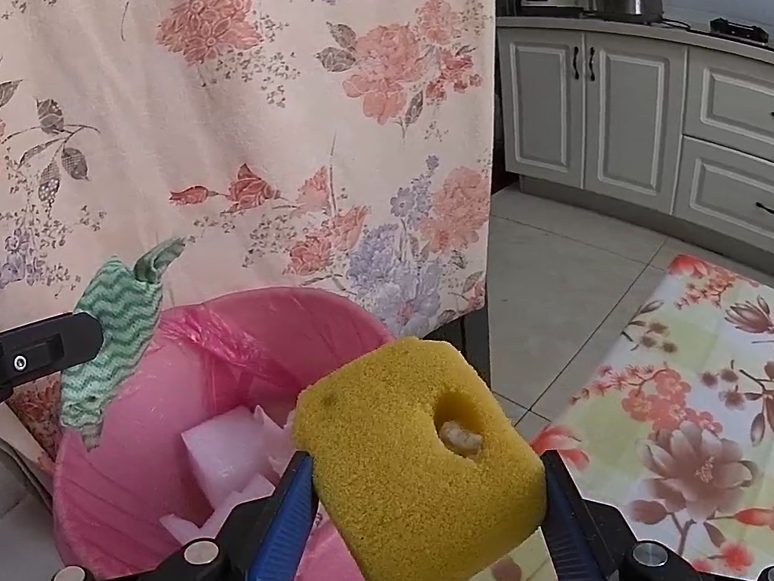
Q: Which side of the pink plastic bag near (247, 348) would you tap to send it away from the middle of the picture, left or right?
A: right
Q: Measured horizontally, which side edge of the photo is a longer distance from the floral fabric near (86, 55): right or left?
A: right
